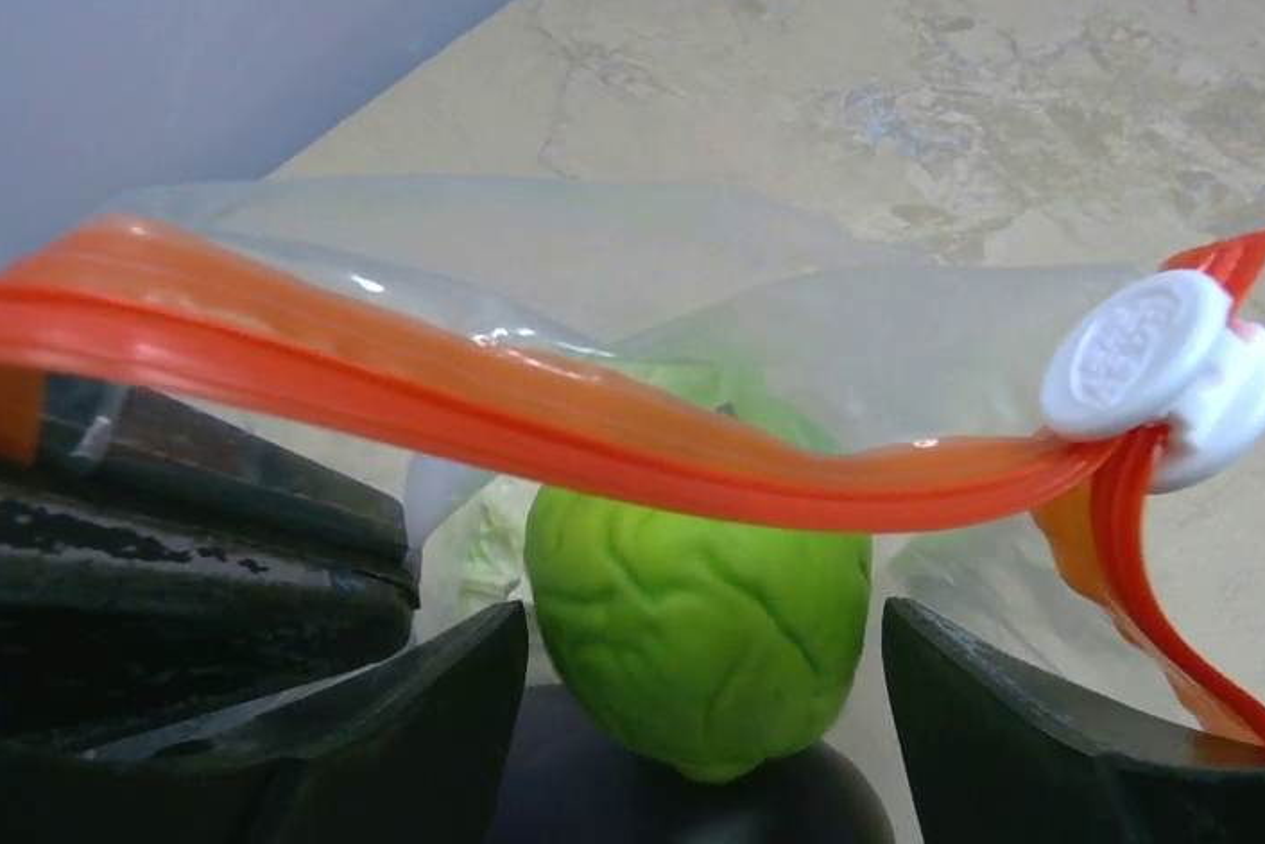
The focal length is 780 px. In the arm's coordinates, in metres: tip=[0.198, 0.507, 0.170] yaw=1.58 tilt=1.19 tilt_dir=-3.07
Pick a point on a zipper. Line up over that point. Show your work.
Zipper: pixel (527, 423)
Spot straight below the gripper: (696, 615)
Error right in the image ≈ 0.004 m
Error up in the image ≈ -0.007 m, after correcting for the viewing angle (in raw pixels, the point is above the landing spot)
Image right, in the arm's axes = (cos(yaw), sin(yaw)) = (cos(1.58), sin(1.58)) = (-0.009, 1.000)
Image up, in the arm's axes = (-sin(yaw), cos(yaw)) = (-1.000, -0.009)
Move = error right * image right + error up * image up = 0.004 * (-0.009, 1.000) + (-0.007) * (-1.000, -0.009) = (0.007, 0.004) m
Target = tip + move = (0.198, 0.507) + (0.007, 0.004) = (0.205, 0.511) m
Distance to move = sqrt(0.007^2 + 0.004^2) = 0.008 m
Lined up already (within 0.02 m)? 0.008 < 0.02, so yes
